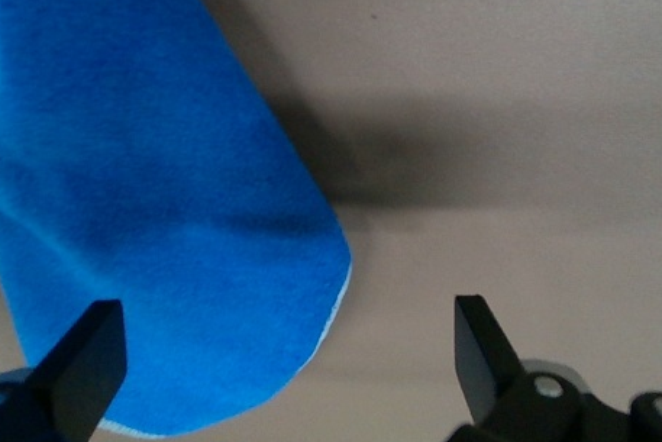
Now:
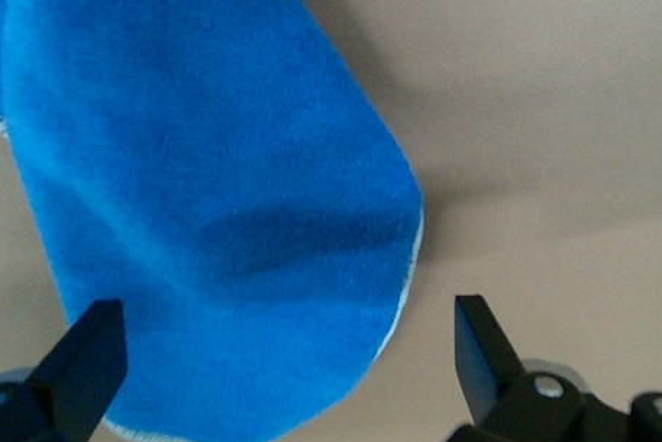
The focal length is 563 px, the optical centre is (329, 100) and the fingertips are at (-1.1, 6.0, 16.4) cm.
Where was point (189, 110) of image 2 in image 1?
[142, 175]
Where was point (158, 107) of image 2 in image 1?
[114, 170]
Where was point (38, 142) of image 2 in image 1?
out of view
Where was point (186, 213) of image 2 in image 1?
[131, 261]
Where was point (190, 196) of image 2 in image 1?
[137, 247]
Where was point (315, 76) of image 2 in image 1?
[263, 161]
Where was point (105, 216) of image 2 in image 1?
[55, 249]
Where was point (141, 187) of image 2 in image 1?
[91, 236]
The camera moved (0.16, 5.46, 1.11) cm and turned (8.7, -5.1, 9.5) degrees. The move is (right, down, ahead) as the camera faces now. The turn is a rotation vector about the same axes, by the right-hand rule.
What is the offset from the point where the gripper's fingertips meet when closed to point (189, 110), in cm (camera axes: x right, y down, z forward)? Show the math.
In image 1: (142, 175)
Lens distortion: small
Corrected for the turn = (142, 175) rotated by (-8.7, 5.1, -9.5) degrees = (212, 288)
Parallax in y = 288 - 110 = 178 px
Pixels from centre = 288 - 100 = 188 px
Depth = (focal length · move down - pixels from centre · move ahead) / parallax = (563 · 5.46 - 188 · 1.11) / 178 = (3073.98 - 208.68) / 178 = 2865.3 / 178 = 16.1 cm
Right of the camera = (x - centre x) · depth / focal length = (189 - 329) · 16.1 / 563 = -4.0 cm
Down from the camera = (y - centre y) · depth / focal length = (110 - 100) · 16.1 / 563 = 0.3 cm
Offset = (right, down, depth) - fingertips = (-4.0, 0.3, 16.1) - (-1.1, 6.0, 16.4) = (-2.9, -5.7, -0.3) cm
Between the fingers? no
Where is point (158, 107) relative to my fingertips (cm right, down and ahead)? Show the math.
In image 1: (114, 170)
Lens distortion: small
Corrected for the turn = (114, 170) rotated by (-8.7, 5.1, -9.5) degrees = (185, 287)
Parallax in y = 287 - 107 = 180 px
Pixels from centre = 287 - 100 = 187 px
Depth = (focal length · move down - pixels from centre · move ahead) / parallax = (563 · 5.46 - 187 · 1.11) / 180 = (3073.98 - 207.57) / 180 = 2866.41 / 180 = 15.9 cm
Right of the camera = (x - centre x) · depth / focal length = (158 - 329) · 15.9 / 563 = -4.8 cm
Down from the camera = (y - centre y) · depth / focal length = (107 - 100) · 15.9 / 563 = 0.2 cm
Offset = (right, down, depth) - fingertips = (-4.8, 0.2, 15.9) - (-1.1, 6.0, 16.4) = (-3.7, -5.8, -0.5) cm
Between the fingers? no
